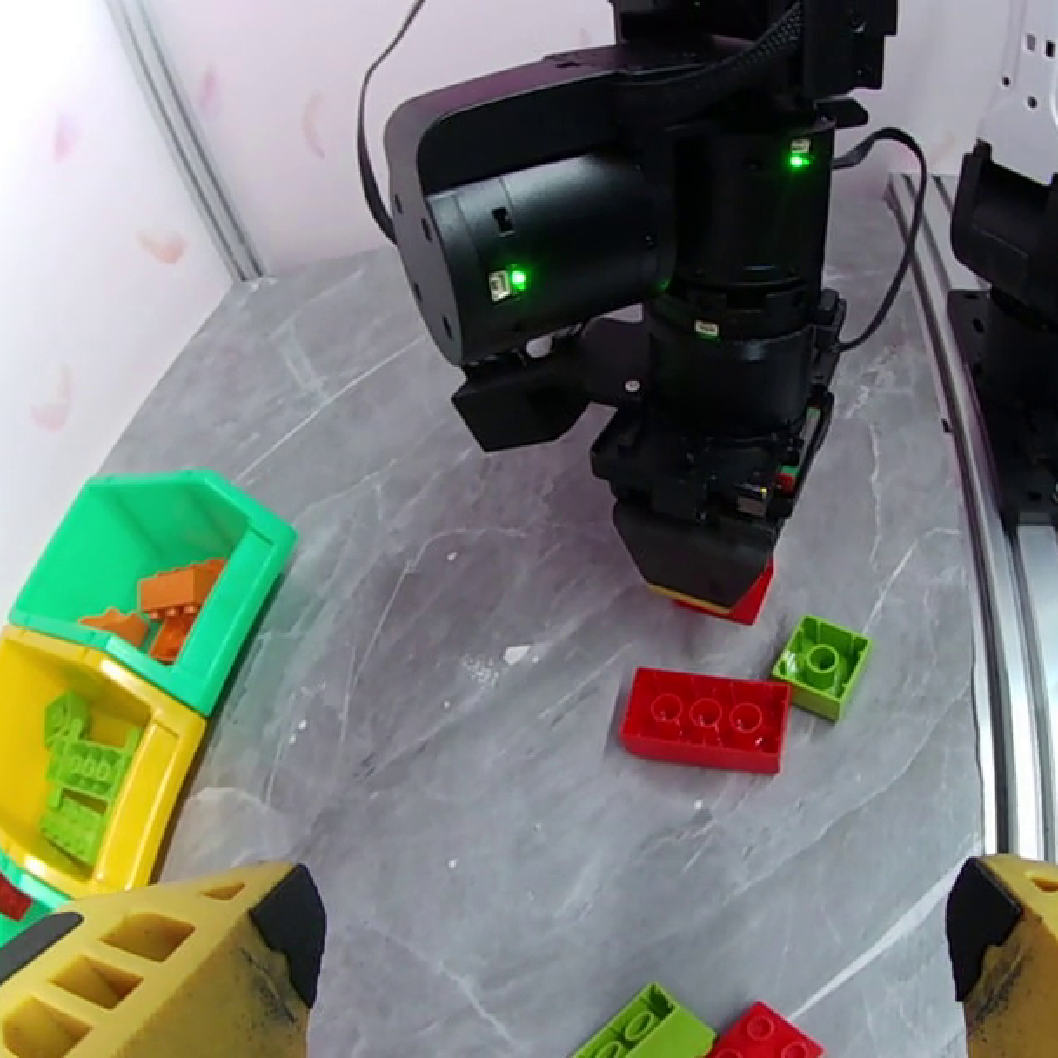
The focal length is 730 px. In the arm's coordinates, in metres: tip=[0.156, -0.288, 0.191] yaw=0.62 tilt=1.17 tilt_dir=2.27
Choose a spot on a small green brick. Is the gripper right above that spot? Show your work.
Small green brick: at (822, 663)
Spot straight below the gripper: (736, 993)
Gap right in the picture ≈ 0.044 m
Gap up in the picture ≈ 0.131 m
Picture right, in the arm's axes = (cos(yaw), sin(yaw)) = (cos(0.62), sin(0.62)) = (0.814, 0.581)
Picture up, in the arm's axes = (-sin(yaw), cos(yaw)) = (-0.581, 0.814)
Move = gap right × picture right + gap up × picture up = 0.044 × (0.814, 0.581) + 0.131 × (-0.581, 0.814) = (-0.040, 0.132) m
Target = tip + move = (0.156, -0.288) + (-0.040, 0.132) = (0.116, -0.156) m
Distance to move = √((-0.040)² + 0.132²) = 0.138 m
Lined up (within 0.02 m)? 0.138 ≥ 0.02, so no
